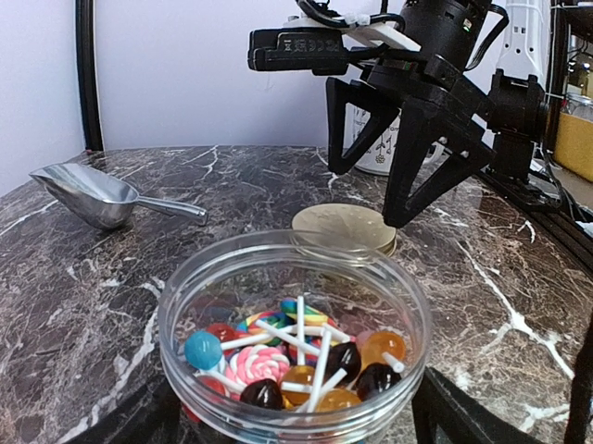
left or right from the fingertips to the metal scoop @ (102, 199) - Left
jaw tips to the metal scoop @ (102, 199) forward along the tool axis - 15 centimeters
